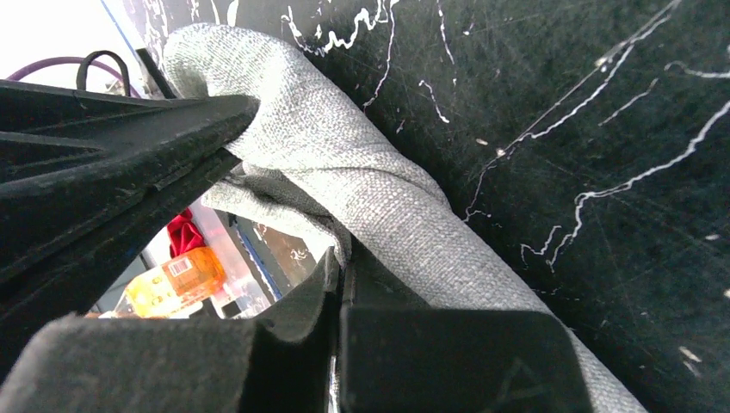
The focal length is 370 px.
Question: When you look at this picture and think about how far things are from the camera, which would you say is nearer, the surface at (237, 316) or the surface at (566, 358)?
Answer: surface at (566, 358)

Question: Which is the more faraway one, the surface at (587, 284) or the surface at (286, 33)?
Answer: surface at (286, 33)

Question: Between the surface at (239, 254) and the surface at (101, 128), what's the distance? Measure in inches. Leave out the unit.
Answer: 14.0

Question: If I drew a straight line from the surface at (237, 316) to the surface at (566, 358), how long would it be? Measure in inches. Leave out the unit.
Answer: 31.7

Question: depth of the surface at (239, 254)
Measure in inches. Leave out the unit.
Answer: 17.2

